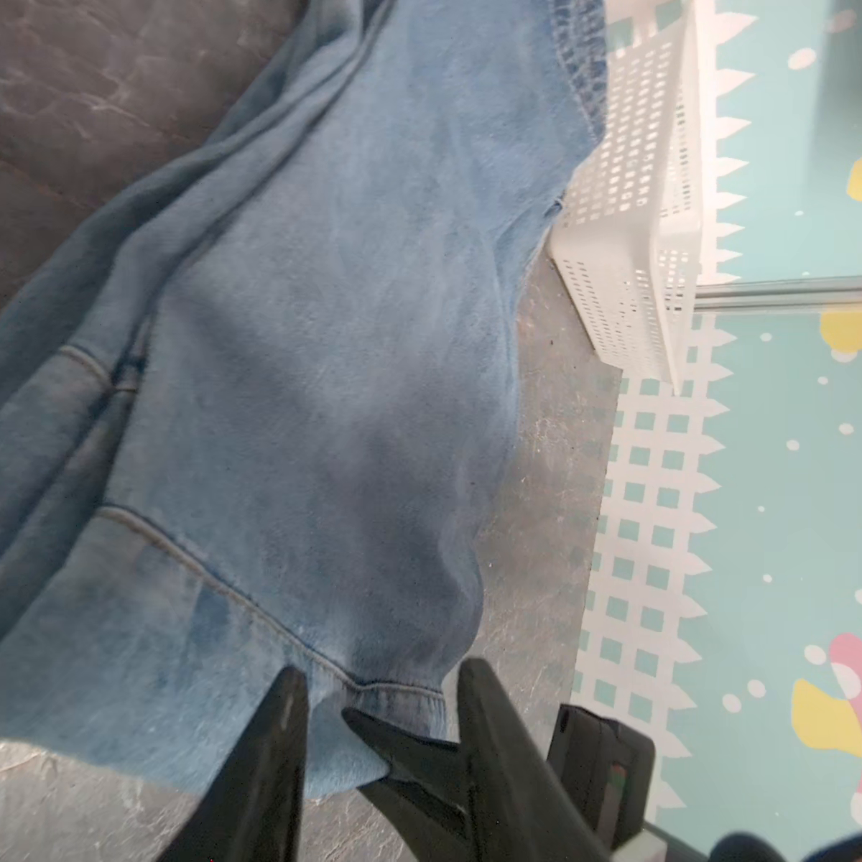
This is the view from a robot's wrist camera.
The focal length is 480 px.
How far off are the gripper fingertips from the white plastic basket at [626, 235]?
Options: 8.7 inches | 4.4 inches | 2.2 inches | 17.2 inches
17.2 inches

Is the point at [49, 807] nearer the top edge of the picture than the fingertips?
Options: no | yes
no

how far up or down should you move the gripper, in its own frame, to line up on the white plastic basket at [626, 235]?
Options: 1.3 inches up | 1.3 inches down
1.3 inches up

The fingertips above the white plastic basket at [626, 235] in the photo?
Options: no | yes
no

